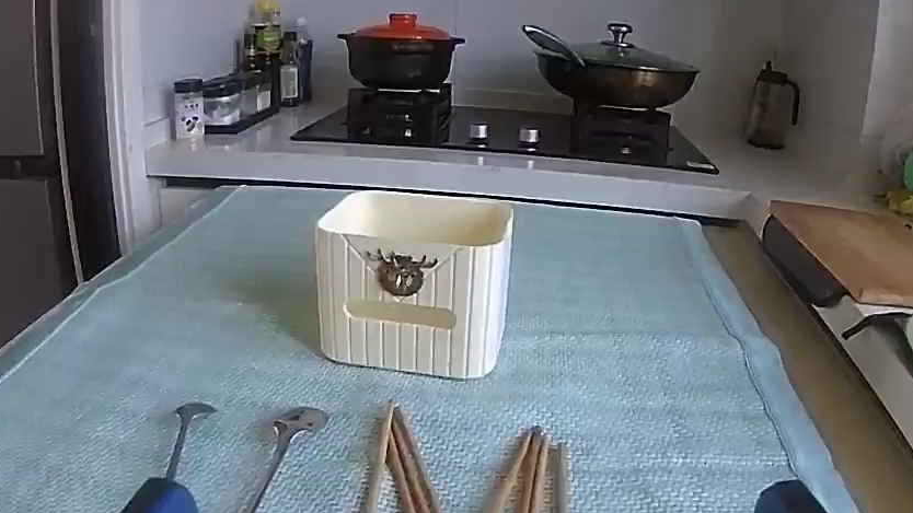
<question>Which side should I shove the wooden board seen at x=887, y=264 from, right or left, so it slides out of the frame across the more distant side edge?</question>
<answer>Right.</answer>
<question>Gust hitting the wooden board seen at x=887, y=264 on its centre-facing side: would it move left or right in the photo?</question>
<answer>Right.</answer>
